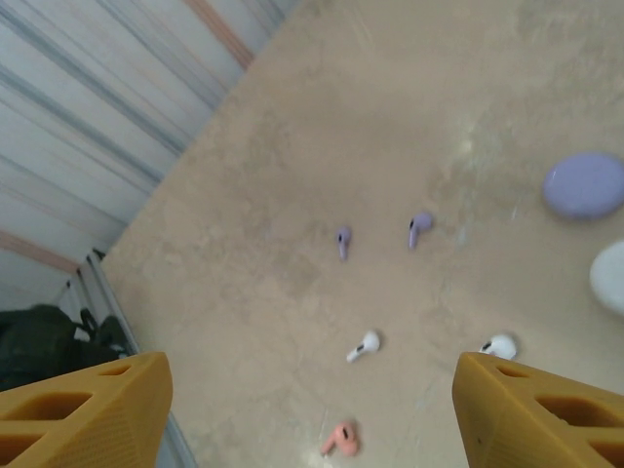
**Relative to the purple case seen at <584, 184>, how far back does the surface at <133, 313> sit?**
Close to 0.282 m.

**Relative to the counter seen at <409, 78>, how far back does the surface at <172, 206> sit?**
Close to 0.184 m.

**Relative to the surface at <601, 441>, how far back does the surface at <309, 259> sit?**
Close to 0.340 m.

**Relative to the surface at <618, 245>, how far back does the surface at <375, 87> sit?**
Close to 0.235 m.

